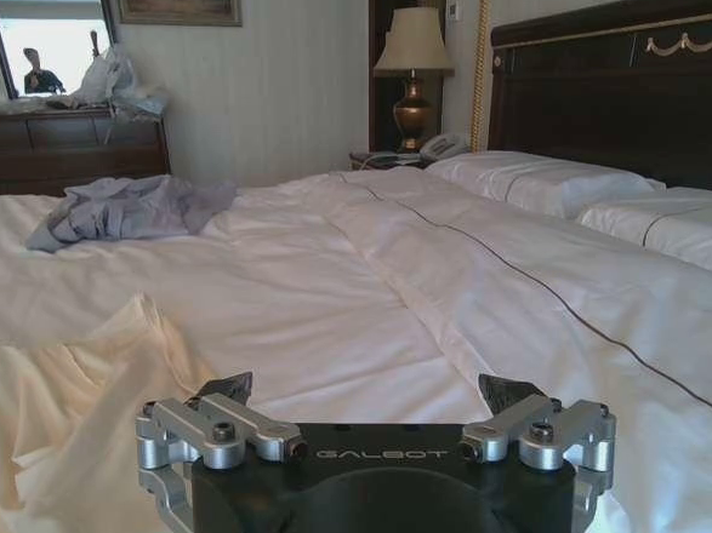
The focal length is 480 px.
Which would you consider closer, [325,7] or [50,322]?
[50,322]

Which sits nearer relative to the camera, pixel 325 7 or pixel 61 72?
pixel 61 72

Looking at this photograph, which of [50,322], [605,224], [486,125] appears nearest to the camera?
[50,322]

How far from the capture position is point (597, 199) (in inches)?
57.10

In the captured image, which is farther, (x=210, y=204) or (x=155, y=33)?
(x=155, y=33)

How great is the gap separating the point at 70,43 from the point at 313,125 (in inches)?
67.63

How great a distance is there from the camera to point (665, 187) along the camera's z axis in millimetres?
1476

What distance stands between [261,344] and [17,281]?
565 mm

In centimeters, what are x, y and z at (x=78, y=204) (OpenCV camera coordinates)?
(-74.8, -16.9, 125.7)

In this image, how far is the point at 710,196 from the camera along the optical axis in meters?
1.204

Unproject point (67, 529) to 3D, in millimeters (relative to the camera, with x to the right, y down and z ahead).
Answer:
(-222, 203, 354)

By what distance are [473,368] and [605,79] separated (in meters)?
1.486

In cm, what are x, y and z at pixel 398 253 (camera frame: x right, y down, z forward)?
(8.3, -2.5, 93.4)

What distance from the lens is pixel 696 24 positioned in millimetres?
1344

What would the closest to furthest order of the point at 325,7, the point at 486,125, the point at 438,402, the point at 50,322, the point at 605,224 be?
the point at 438,402
the point at 50,322
the point at 605,224
the point at 486,125
the point at 325,7

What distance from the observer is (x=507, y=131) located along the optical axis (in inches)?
86.10

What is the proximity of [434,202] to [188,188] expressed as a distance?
2.539 ft

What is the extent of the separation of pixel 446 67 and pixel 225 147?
6.121 feet

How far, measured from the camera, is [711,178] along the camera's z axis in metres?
1.359

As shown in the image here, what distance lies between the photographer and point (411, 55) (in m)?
2.396

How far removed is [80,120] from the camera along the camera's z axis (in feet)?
9.231

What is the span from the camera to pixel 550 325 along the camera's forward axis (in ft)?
2.141

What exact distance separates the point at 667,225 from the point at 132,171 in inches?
115.21
